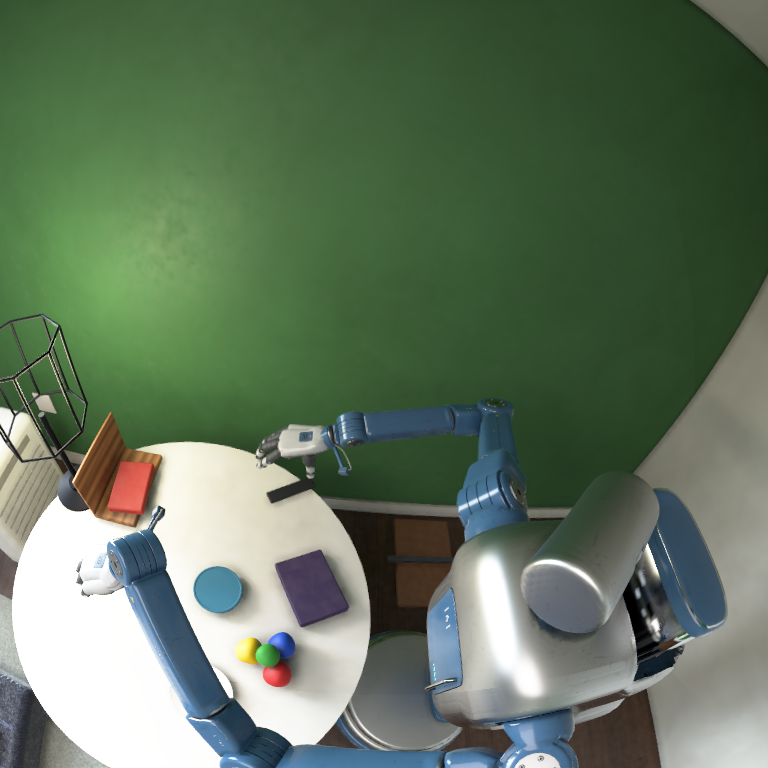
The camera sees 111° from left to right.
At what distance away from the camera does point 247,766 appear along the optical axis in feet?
1.31

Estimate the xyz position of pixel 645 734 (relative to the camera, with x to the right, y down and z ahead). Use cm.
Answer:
(142.1, 190.5, 119.8)

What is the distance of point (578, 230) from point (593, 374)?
2.229 ft

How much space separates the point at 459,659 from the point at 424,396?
117.5cm

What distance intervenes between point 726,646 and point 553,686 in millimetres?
1753

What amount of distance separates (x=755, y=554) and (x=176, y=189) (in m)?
2.69

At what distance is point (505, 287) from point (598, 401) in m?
0.81

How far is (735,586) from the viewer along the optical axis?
1143mm

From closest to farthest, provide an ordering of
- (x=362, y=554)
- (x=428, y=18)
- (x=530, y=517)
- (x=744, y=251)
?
1. (x=428, y=18)
2. (x=744, y=251)
3. (x=362, y=554)
4. (x=530, y=517)

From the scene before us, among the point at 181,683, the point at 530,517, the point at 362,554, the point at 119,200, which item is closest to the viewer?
the point at 181,683

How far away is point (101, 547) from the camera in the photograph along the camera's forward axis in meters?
0.57

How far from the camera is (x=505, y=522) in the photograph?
64.3 centimetres

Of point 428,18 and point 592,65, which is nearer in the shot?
point 428,18

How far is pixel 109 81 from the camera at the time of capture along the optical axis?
755mm

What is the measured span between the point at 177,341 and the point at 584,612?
154.1 centimetres

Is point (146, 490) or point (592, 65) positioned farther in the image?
point (146, 490)

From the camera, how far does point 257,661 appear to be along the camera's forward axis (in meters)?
0.86

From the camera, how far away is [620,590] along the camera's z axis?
326 millimetres

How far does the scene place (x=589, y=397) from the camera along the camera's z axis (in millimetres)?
1652

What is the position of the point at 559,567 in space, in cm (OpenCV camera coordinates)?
(17.7, 18.5, 34.3)

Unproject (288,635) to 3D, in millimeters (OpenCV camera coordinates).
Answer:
(-265, 698, 925)

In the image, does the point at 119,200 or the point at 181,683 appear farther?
the point at 119,200

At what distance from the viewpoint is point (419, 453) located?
1.86 m
